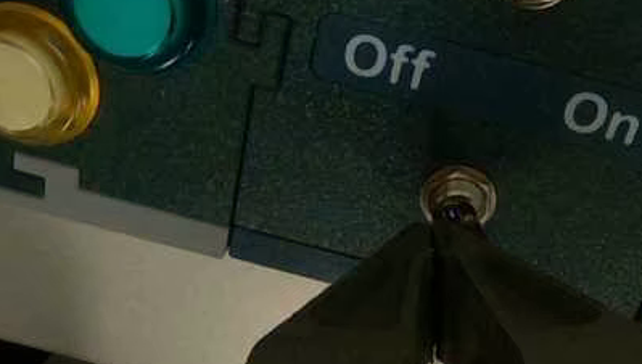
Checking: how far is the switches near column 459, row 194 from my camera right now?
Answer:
0.150 m
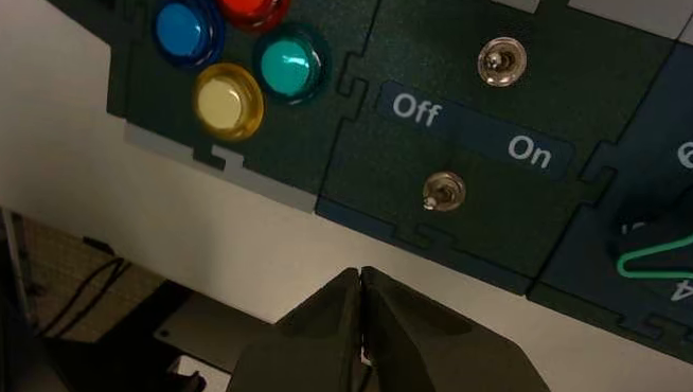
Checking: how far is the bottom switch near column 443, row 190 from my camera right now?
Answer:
0.185 m
